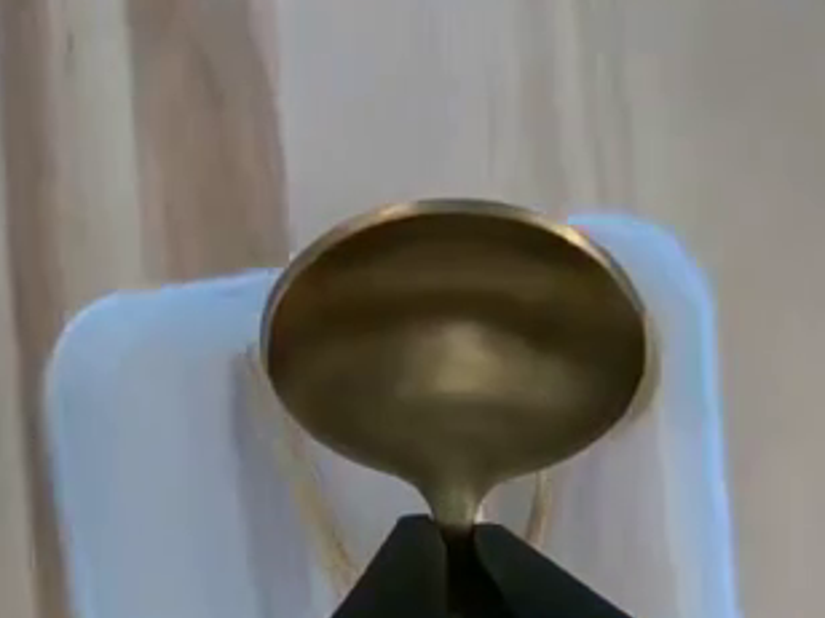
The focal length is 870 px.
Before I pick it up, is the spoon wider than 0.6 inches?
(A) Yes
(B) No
(A) Yes

